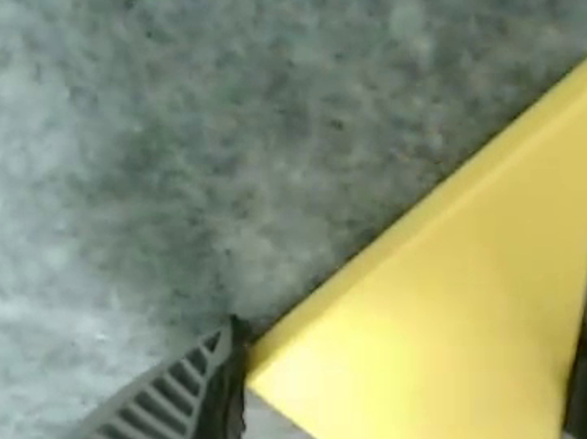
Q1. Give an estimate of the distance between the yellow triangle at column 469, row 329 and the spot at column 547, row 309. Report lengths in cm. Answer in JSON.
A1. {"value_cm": 1.3}

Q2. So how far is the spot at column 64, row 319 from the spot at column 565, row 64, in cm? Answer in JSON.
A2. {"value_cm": 9.0}

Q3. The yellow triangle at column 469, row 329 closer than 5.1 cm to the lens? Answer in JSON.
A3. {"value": false}

